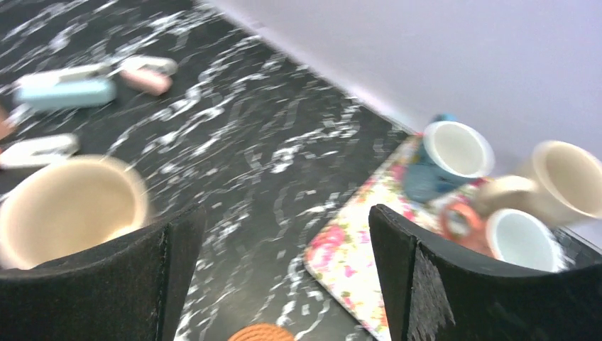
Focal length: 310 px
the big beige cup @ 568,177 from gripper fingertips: 39.5 centimeters
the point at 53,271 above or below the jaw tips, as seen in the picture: below
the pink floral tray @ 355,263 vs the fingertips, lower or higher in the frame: lower
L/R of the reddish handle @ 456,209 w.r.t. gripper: right
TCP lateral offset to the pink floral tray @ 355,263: right: 7.6 centimeters
